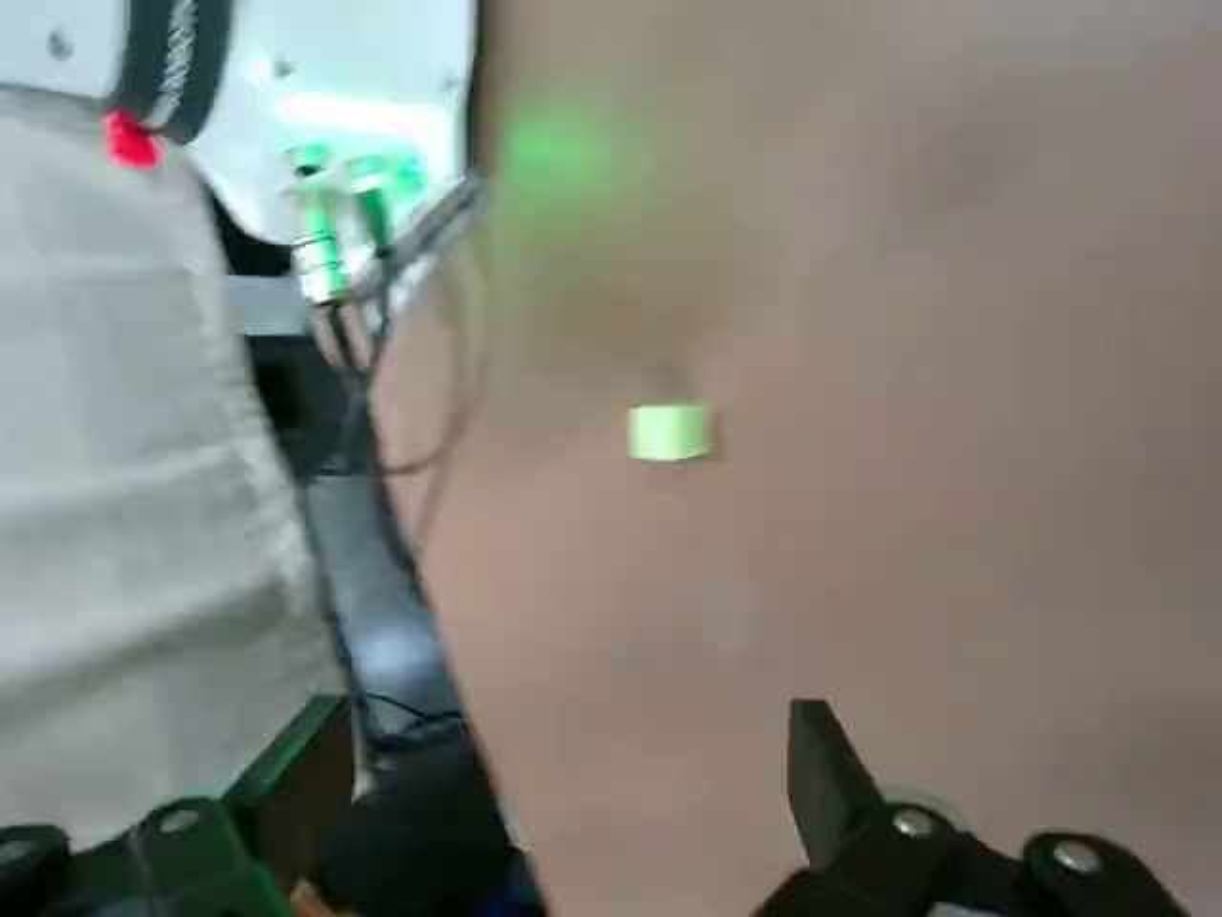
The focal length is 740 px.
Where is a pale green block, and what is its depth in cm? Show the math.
Pixel: (663, 430)
Endpoints: (670, 405), (670, 461)
Size in the image = 461 - 405 = 56 px
True size: about 2.4 cm
Distance = focal length * true size / size in the image = 740 * 2.4 / 56 = 31.7 cm
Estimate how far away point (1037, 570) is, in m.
0.224
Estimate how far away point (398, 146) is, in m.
0.389
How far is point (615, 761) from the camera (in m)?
0.389
